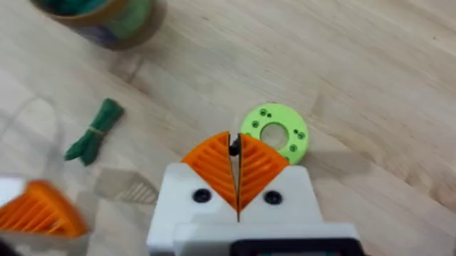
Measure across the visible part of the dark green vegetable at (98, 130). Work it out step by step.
Actual span ≈ 9.0 cm
Edge pixels: (79, 157), (118, 104)
Span in the image = √((118 - 79)² + (157 - 104)²) = 66 px
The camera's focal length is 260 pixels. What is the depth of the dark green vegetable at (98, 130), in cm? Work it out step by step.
Distance = focal length · actual span / span in the image = 260 · 9.0 / 66 = 35.5 cm
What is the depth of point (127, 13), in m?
0.329
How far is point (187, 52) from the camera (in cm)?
38.7
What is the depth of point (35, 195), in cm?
20.0
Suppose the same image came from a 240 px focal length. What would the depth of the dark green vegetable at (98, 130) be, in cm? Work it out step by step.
Distance = focal length · actual span / span in the image = 240 · 9.0 / 66 = 32.7 cm
